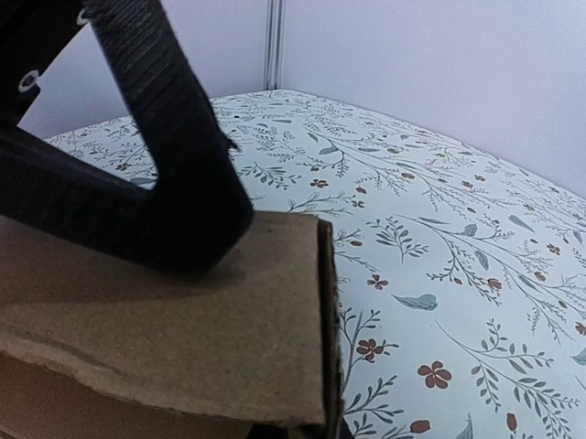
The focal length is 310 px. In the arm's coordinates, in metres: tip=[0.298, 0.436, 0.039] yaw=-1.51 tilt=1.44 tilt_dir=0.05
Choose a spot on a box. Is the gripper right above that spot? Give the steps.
Box: pixel (119, 349)
Going straight down, the gripper lands at: (298, 378)
Error right in the image ≈ -0.027 m
Error up in the image ≈ -0.031 m, ignoring height (the point only appears above the landing spot because of the viewpoint)
Image right, in the arm's axes = (cos(yaw), sin(yaw)) = (cos(-1.51), sin(-1.51)) = (0.061, -0.998)
Image up, in the arm's axes = (-sin(yaw), cos(yaw)) = (0.998, 0.061)
Move = error right × image right + error up × image up = -0.027 × (0.061, -0.998) + (-0.031) × (0.998, 0.061) = (-0.033, 0.025) m
Target = tip + move = (0.298, 0.436) + (-0.033, 0.025) = (0.265, 0.461) m
Length of the move = √((-0.033)² + 0.025²) = 0.041 m
Lined up (within 0.02 m)? 0.041 ≥ 0.02, so no
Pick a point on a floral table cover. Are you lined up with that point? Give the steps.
Floral table cover: pixel (461, 251)
Going straight down, the gripper lands at: (298, 378)
Error right in the image ≈ 0.127 m
Error up in the image ≈ 0.114 m
Image right, in the arm's axes = (cos(yaw), sin(yaw)) = (cos(-1.51), sin(-1.51)) = (0.061, -0.998)
Image up, in the arm's axes = (-sin(yaw), cos(yaw)) = (0.998, 0.061)
Move = error right × image right + error up × image up = 0.127 × (0.061, -0.998) + 0.114 × (0.998, 0.061) = (0.122, -0.120) m
Target = tip + move = (0.298, 0.436) + (0.122, -0.120) = (0.420, 0.316) m
Length of the move = √(0.122² + (-0.120)²) = 0.171 m
Lined up (within 0.02 m)? 0.171 ≥ 0.02, so no
